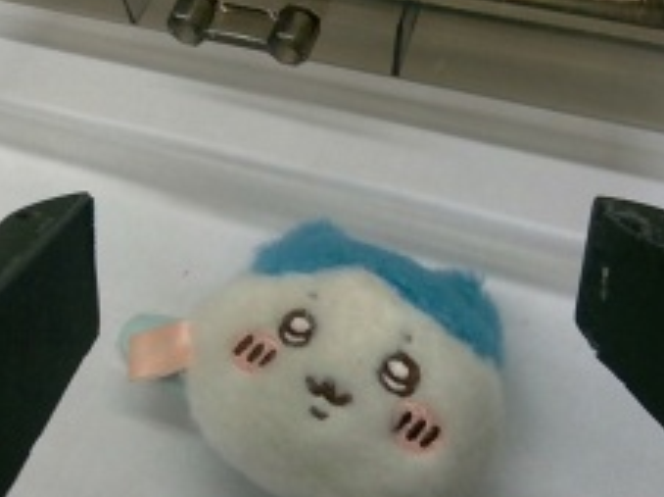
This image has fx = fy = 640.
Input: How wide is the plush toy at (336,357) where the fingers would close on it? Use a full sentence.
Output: The real-world width of the plush toy at (336,357) is close to 0.063 m.
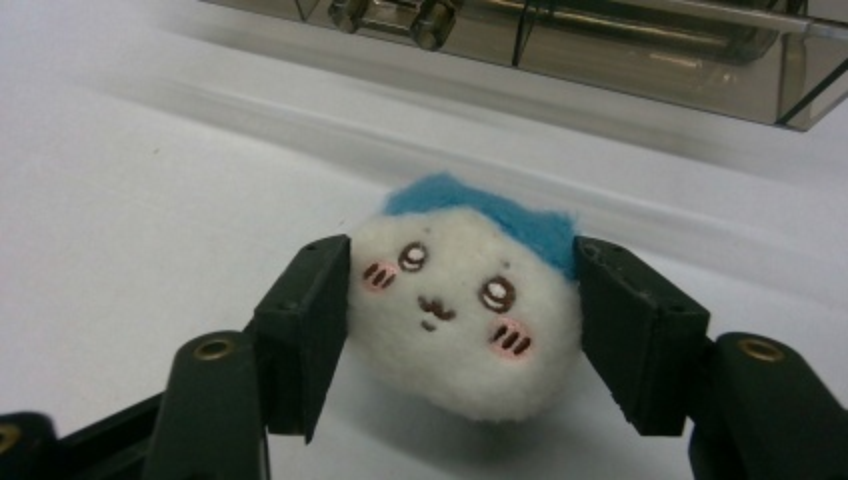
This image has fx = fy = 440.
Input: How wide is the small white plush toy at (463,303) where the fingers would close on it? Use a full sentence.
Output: The real-world width of the small white plush toy at (463,303) is close to 0.048 m.
